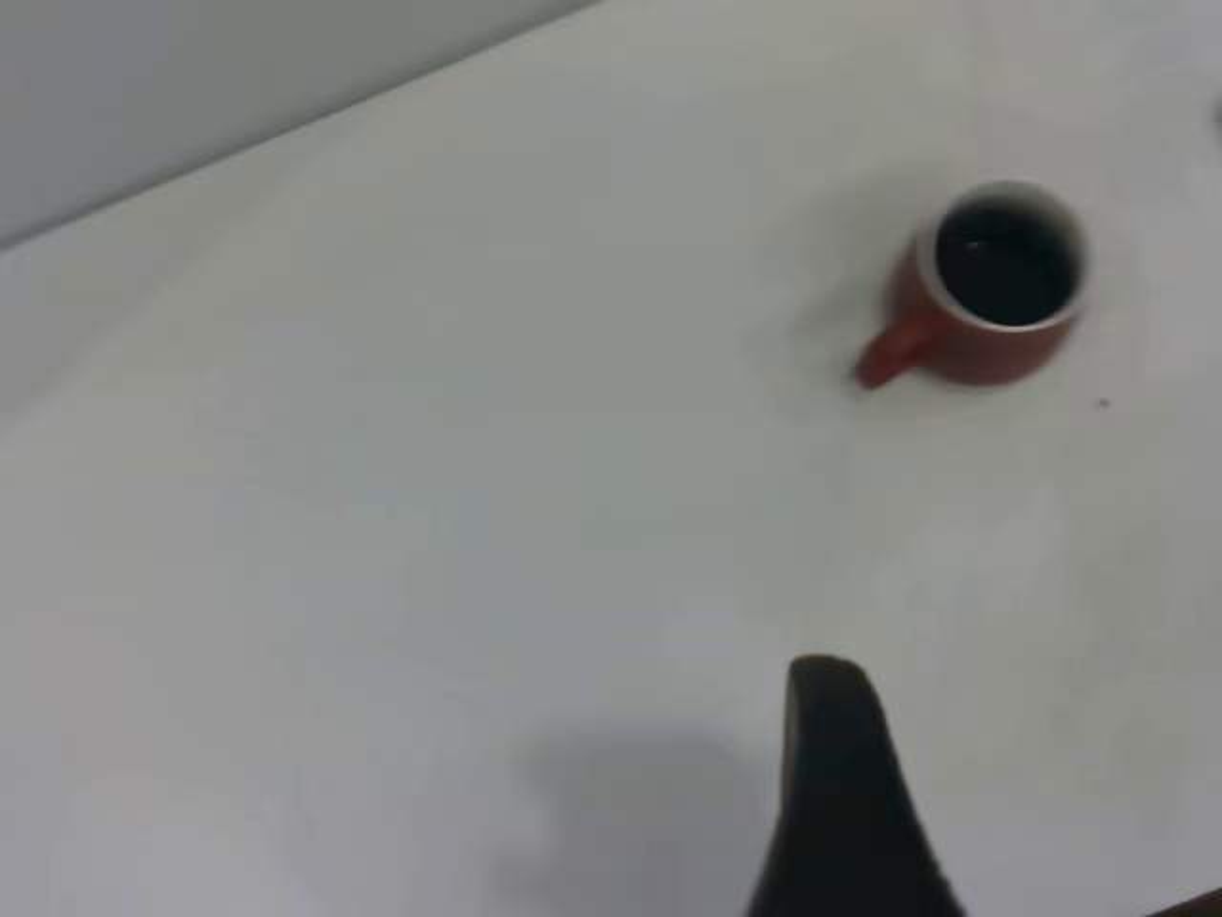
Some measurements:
- Grasp planning: width of the red cup? Roughly is fine.
- 9 cm
- i need the depth for the coffee
Roughly is fine.
- 64 cm
- Depth reading at the red cup? Roughly is fine.
- 61 cm
